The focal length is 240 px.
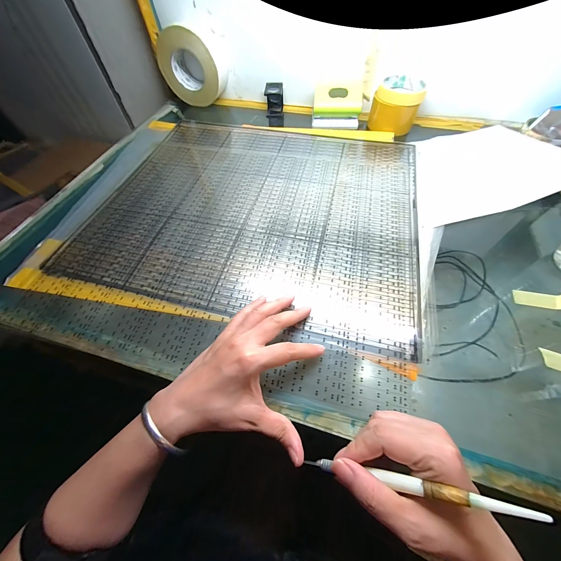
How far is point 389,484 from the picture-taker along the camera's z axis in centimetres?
17.4

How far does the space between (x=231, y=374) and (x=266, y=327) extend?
0.056 m

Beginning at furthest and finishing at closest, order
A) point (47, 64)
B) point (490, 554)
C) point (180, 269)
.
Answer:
point (47, 64) → point (180, 269) → point (490, 554)

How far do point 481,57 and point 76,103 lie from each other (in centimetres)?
129.2

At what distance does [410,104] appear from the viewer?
0.482 meters

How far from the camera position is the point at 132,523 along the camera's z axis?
21.6 cm

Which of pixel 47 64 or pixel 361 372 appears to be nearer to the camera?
pixel 361 372

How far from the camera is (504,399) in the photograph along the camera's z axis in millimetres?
388

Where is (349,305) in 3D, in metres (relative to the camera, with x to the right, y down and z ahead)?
(0.083, 0.030, 0.294)

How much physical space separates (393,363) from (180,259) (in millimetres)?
297

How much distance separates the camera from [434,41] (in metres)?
0.484

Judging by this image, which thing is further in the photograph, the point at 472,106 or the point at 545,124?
the point at 472,106

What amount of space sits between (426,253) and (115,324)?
0.415 m

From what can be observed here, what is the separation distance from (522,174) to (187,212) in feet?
1.848

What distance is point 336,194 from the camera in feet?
1.347

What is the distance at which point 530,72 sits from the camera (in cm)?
46.2

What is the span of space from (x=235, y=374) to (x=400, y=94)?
1.920 feet

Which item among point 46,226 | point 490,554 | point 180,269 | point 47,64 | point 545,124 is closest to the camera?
point 490,554

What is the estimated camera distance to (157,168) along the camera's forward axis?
1.564ft

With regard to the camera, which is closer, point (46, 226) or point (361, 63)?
point (46, 226)

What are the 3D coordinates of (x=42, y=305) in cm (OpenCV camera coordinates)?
(-31.0, 3.3, 31.8)

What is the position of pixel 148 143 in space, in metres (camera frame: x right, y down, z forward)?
(-0.284, -0.294, 0.524)

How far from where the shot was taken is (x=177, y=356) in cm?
27.4
